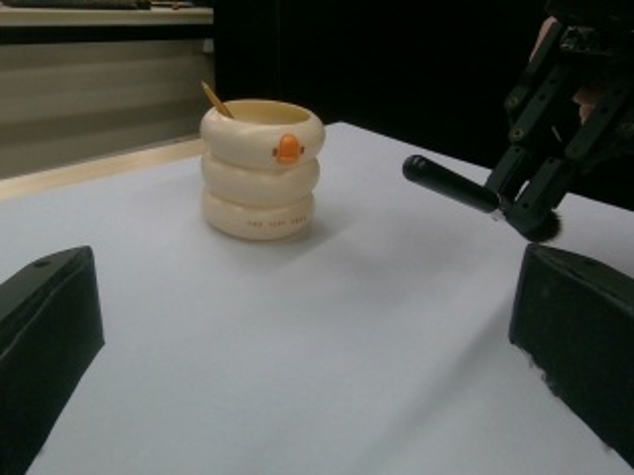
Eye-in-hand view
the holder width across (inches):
3.9
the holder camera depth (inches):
13.4
